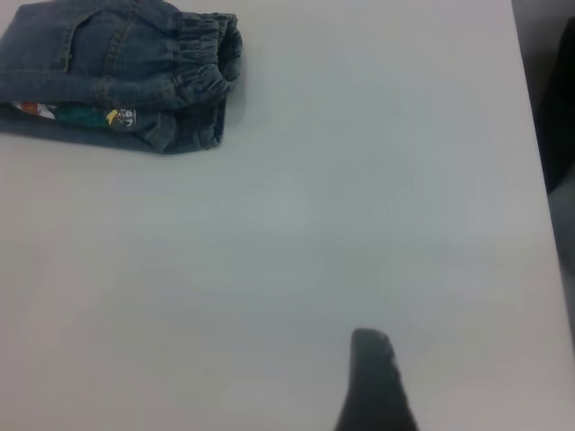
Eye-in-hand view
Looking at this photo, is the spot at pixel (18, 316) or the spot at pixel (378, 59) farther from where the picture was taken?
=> the spot at pixel (378, 59)
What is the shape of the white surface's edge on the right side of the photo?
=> The right edge of the white surface is a straight line.
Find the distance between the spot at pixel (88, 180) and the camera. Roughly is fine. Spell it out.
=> fifty-two centimetres
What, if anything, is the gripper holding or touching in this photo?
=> The gripper does not appear to be holding or touching anything.
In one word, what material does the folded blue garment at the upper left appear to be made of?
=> Denim
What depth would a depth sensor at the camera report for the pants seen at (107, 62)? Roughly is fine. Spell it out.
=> fifty-five centimetres
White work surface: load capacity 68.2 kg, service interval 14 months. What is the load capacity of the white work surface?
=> The load capacity of the white work surface is 68.2 kg.
